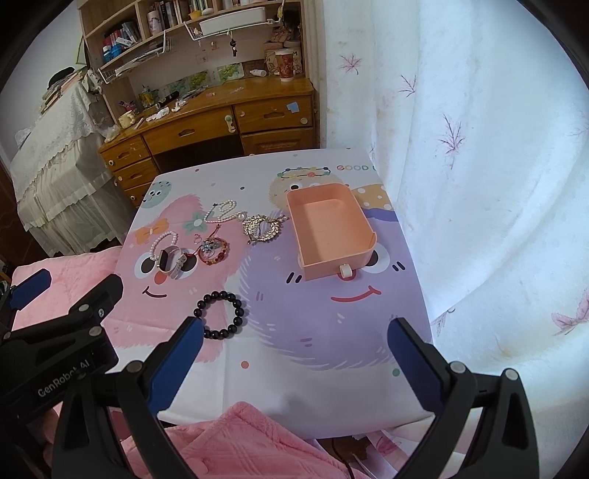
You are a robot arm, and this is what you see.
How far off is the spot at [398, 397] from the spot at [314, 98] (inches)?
about 40.4 in

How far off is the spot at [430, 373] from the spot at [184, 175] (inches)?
about 27.8 in

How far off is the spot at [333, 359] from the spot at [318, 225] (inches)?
about 9.8 in

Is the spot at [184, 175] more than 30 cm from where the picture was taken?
yes

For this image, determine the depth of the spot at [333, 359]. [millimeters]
about 304 mm

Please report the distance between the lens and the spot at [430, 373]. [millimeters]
about 66 mm

